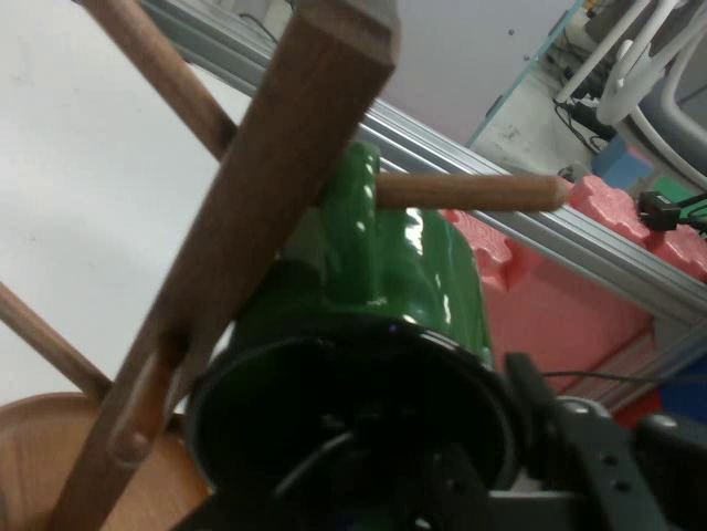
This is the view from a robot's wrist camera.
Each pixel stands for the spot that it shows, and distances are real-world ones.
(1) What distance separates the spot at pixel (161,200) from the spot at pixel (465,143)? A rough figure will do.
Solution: 30 in
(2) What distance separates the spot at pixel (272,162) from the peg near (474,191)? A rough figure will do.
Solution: 2 in
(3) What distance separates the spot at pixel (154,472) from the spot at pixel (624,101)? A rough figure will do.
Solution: 63 in
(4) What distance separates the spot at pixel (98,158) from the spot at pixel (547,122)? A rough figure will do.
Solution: 105 in
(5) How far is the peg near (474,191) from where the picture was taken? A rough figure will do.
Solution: 6 in
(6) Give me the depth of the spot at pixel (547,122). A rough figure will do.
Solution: 116 in
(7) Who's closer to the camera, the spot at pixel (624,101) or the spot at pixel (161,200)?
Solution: The spot at pixel (161,200)
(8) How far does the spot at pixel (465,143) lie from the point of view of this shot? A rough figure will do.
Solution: 48 in
